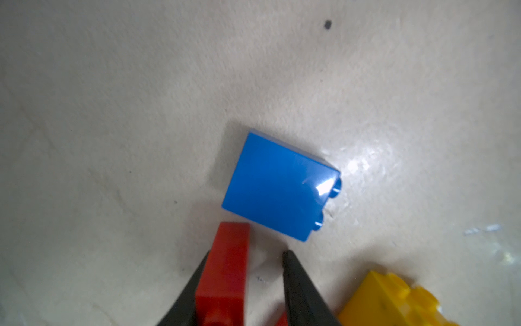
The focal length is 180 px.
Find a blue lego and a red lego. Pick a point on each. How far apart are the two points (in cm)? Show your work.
Blue lego: at (283, 184), depth ≈ 7.2 cm
Red lego: at (221, 289), depth ≈ 5.4 cm
Gap across the image ≈ 3.4 cm
Depth gap = 7.2 - 5.4 = 1.8 cm
Distance = sqrt(gap across the image^2 + depth gap^2) = sqrt(3.4^2 + 1.8^2) = 3.8 cm
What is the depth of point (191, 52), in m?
0.076
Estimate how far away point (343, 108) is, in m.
0.078
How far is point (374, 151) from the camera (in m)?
0.081
